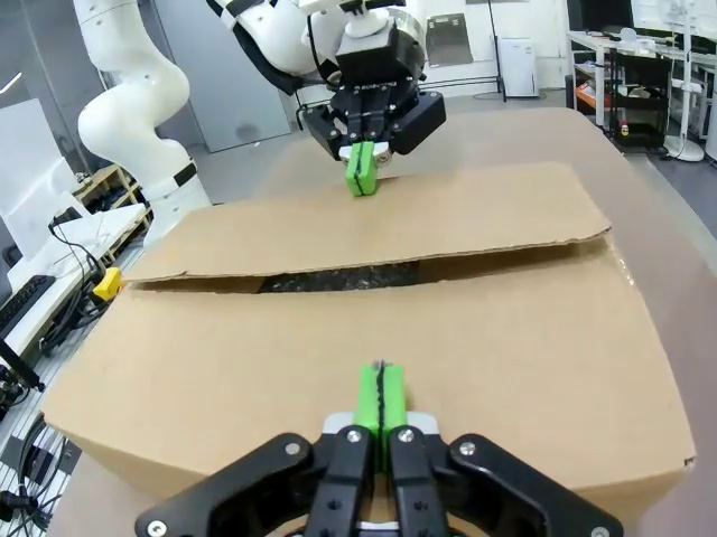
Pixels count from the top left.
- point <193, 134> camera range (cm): 395
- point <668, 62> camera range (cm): 166
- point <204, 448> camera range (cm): 16
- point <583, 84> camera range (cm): 250
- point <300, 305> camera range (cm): 22
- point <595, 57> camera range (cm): 235
